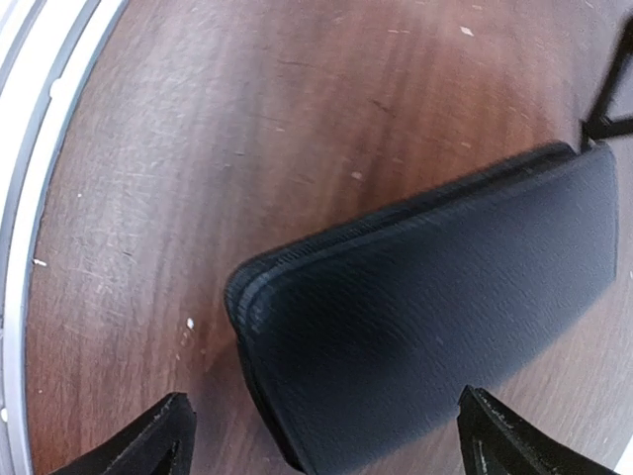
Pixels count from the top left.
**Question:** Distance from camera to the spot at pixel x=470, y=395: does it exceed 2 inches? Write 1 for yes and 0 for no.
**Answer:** 1

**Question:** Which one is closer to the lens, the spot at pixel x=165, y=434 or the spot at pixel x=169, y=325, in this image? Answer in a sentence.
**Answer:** The spot at pixel x=165, y=434 is closer.

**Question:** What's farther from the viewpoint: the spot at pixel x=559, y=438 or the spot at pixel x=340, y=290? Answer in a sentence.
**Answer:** The spot at pixel x=559, y=438 lies farther out.

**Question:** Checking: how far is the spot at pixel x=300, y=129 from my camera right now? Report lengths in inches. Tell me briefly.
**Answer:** Depth: 5.0 inches.

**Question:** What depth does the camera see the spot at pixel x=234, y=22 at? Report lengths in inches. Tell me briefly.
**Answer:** Depth: 4.5 inches.

